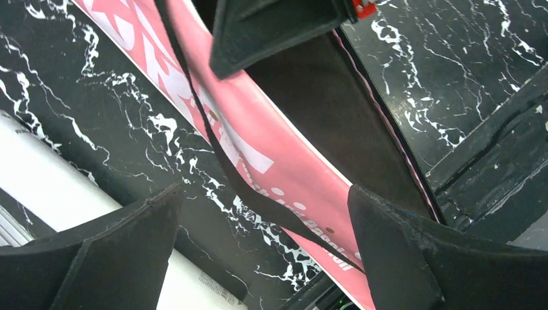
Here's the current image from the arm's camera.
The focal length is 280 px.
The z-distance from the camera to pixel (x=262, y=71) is 22 centimetres.
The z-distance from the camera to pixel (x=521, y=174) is 39 centimetres.
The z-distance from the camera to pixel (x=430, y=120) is 38 centimetres.
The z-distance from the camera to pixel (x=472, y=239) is 8 centimetres.
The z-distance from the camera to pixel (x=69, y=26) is 36 centimetres.
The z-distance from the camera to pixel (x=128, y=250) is 9 centimetres.
